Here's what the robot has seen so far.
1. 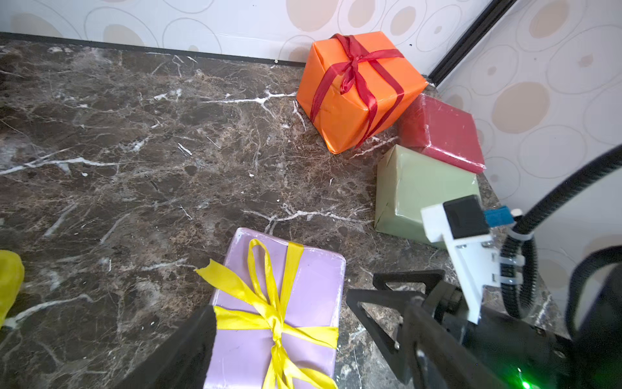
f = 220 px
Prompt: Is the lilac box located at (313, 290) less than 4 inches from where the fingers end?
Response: No

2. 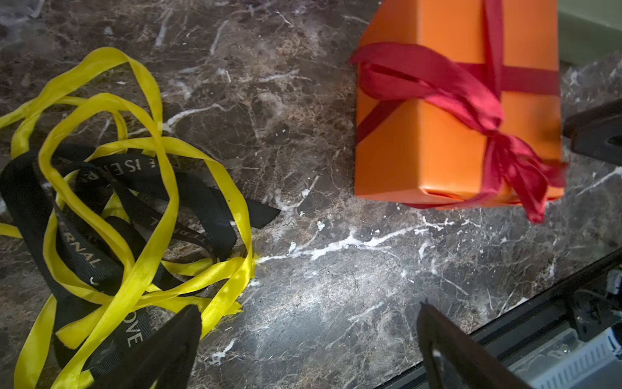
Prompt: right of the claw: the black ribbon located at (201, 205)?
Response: No

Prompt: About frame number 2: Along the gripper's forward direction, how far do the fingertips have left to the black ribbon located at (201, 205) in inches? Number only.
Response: 5.2

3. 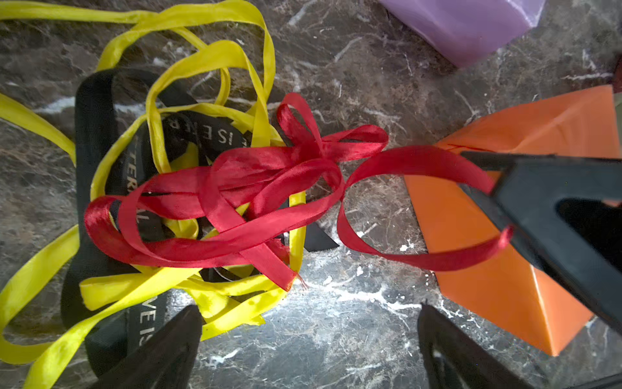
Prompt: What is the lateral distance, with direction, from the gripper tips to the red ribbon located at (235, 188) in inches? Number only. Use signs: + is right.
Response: -2.3

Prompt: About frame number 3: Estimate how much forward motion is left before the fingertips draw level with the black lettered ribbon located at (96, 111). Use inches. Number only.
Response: 4.0

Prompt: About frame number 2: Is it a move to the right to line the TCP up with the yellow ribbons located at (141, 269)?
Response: No

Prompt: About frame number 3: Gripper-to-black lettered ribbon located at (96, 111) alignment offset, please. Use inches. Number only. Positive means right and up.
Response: -6.0, 2.7

